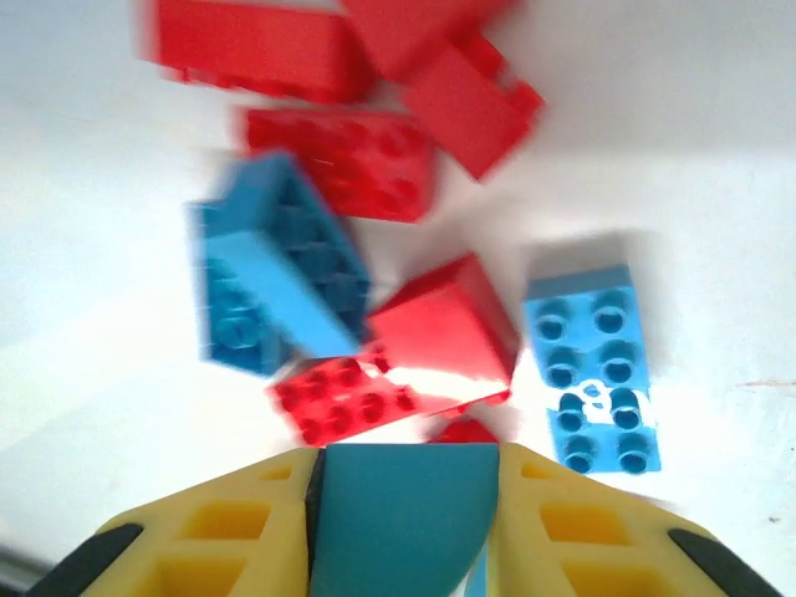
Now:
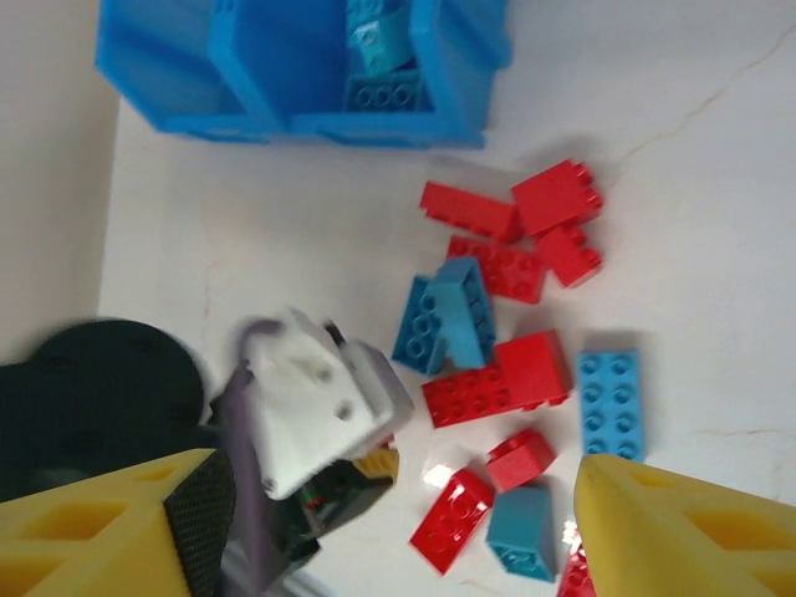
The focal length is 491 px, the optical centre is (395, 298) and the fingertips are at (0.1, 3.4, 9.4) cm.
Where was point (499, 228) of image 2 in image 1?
[315, 76]
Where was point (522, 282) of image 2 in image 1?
[397, 181]
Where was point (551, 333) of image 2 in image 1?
[467, 263]
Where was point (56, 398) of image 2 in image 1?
out of view
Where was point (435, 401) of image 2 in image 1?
[298, 411]
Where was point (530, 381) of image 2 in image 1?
[447, 364]
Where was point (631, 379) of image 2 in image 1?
[632, 335]
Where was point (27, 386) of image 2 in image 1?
out of view
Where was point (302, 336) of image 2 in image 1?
out of view
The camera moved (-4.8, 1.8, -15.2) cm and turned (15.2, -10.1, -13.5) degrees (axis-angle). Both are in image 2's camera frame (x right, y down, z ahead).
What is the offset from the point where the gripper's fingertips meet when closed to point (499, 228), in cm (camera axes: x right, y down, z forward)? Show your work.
Same point in image 1: (315, 76)
Lens distortion: small
Without the rotation = (315, 76) rotated by (-15.2, 10.1, 13.5) degrees = (440, 218)
Disparity in x = 440 - 499 = -59 px
Pixels from centre = 440 - 395 = 45 px
Depth = (focal length · move right - pixels from centre · move ahead) / disparity = (491 · (-4.8) - 45 · (-15.2)) / (-59) = (-2356.8 - (-684)) / (-59) = -1672.8 / (-59) = 28.4 cm
Right of the camera = (x - centre x) · depth / focal length = (499 - 395) · 28.4 / 491 = 6.0 cm
Down from the camera = (y - centre y) · depth / focal length = (228 - 298) · 28.4 / 491 = -4.0 cm
From the fingertips = (right, down, depth) - fingertips = (6.0, -4.0, 28.4) - (0.1, 3.4, 9.4) = (5.9, -7.4, 19.0) cm
Between the fingers? no
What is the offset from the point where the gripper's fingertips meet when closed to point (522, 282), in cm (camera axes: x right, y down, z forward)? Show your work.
Same point in image 1: (397, 181)
Lens distortion: small
Without the rotation = (397, 181) rotated by (-15.2, 10.1, 13.5) degrees = (495, 325)
Disparity in y = 325 - 282 = 43 px
Pixels from centre = 325 - 298 = 27 px
Depth = (focal length · move down - pixels from centre · move ahead) / disparity = (491 · 1.8 - 27 · (-15.2)) / 43 = (883.8 - (-410.4)) / 43 = 1294.2 / 43 = 30.1 cm
Right of the camera = (x - centre x) · depth / focal length = (522 - 395) · 30.1 / 491 = 7.8 cm
Down from the camera = (y - centre y) · depth / focal length = (282 - 298) · 30.1 / 491 = -1.0 cm
From the fingertips = (right, down, depth) - fingertips = (7.8, -1.0, 30.1) - (0.1, 3.4, 9.4) = (7.7, -4.4, 20.7) cm
Between the fingers? no
